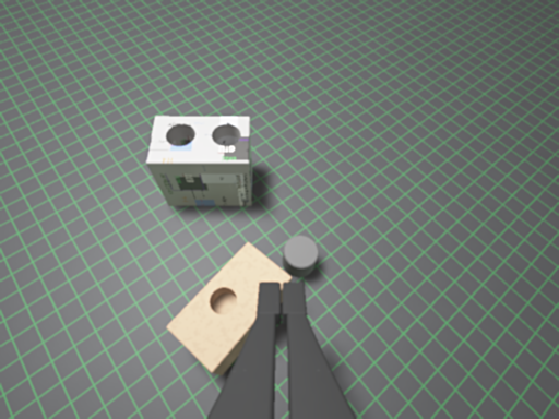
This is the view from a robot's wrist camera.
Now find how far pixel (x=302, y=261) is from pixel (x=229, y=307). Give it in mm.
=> 53 millimeters
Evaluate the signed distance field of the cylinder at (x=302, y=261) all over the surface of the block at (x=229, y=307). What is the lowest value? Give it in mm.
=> 12 millimeters
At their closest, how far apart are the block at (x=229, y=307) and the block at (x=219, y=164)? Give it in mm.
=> 47 millimeters
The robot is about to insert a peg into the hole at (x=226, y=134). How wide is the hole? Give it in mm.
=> 19 millimeters
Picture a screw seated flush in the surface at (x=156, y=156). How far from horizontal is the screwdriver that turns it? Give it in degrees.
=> 89°
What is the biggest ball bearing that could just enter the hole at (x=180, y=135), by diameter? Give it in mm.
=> 19 millimeters
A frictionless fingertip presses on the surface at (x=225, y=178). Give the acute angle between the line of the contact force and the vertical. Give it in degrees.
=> 90°
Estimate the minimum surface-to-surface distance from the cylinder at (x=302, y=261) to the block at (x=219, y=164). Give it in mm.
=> 45 millimeters
